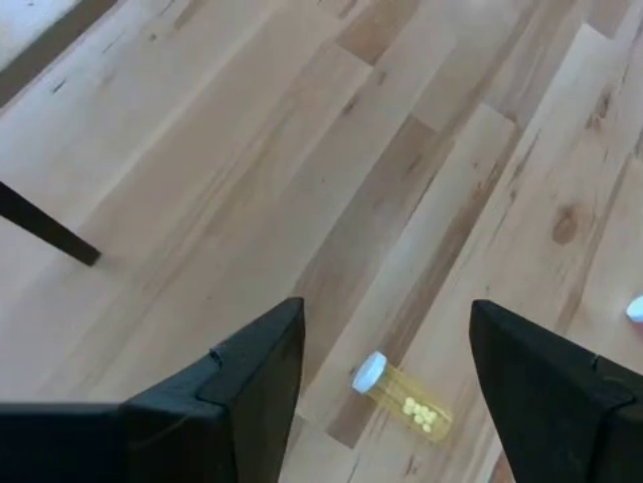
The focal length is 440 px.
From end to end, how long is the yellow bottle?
Approximately 7 cm
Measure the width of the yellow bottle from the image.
Approximately 2 cm
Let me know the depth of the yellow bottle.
Approximately 28 cm
